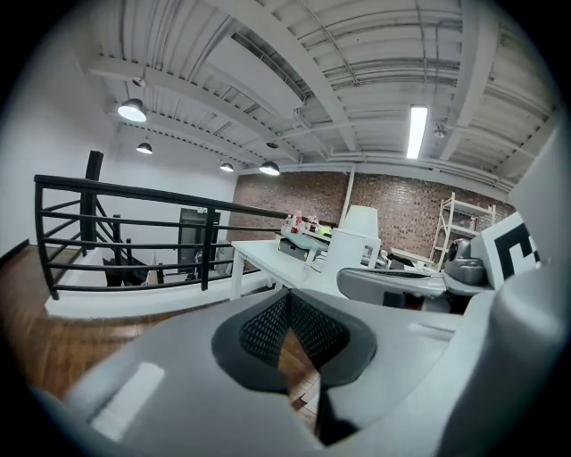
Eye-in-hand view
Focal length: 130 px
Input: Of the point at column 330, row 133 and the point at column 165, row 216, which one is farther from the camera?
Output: The point at column 165, row 216
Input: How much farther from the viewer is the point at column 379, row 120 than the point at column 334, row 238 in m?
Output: About 0.93 meters
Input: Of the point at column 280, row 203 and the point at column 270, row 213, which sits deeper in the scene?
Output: The point at column 280, row 203
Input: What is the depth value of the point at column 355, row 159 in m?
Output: About 2.78 meters
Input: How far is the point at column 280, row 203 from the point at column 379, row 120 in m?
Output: About 3.58 meters
